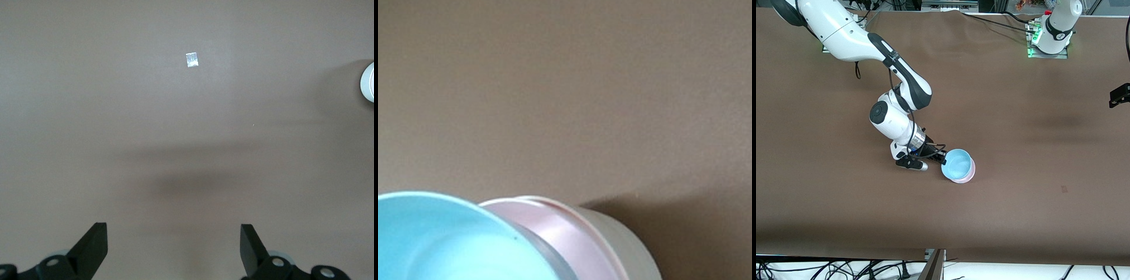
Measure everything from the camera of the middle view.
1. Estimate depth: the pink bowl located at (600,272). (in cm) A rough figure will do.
20 cm
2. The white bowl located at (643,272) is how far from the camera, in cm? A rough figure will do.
21 cm
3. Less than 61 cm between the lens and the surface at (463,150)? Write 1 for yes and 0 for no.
1
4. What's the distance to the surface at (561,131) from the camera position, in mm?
280 mm
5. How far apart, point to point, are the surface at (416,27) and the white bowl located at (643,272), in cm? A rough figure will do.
25 cm
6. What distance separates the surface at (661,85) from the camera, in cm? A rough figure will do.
24 cm
